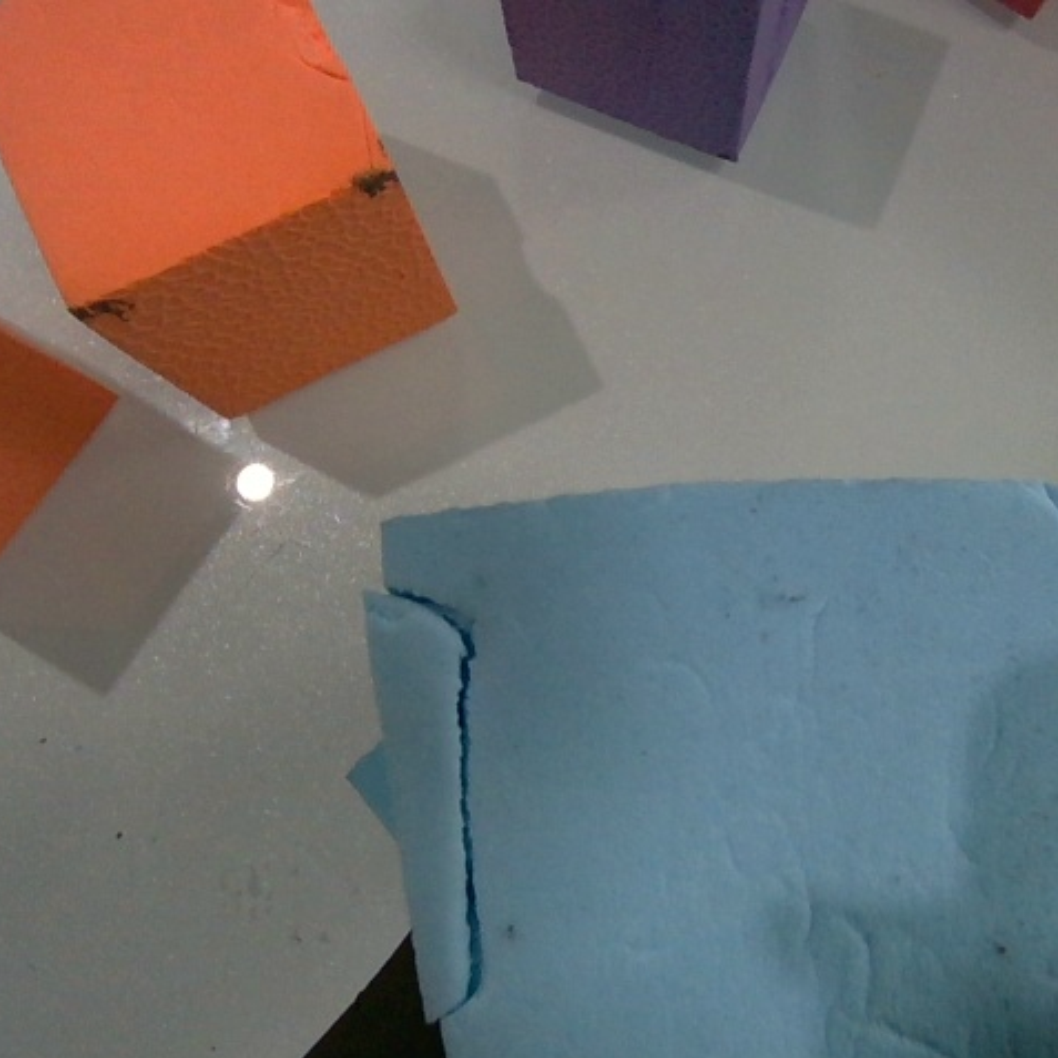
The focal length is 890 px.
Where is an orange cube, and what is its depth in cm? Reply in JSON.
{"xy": [214, 200], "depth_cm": 14.9}
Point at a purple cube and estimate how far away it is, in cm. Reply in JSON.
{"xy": [677, 67], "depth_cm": 19.4}
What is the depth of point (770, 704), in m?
0.06
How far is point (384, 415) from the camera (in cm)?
20.9
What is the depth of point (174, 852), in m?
0.19
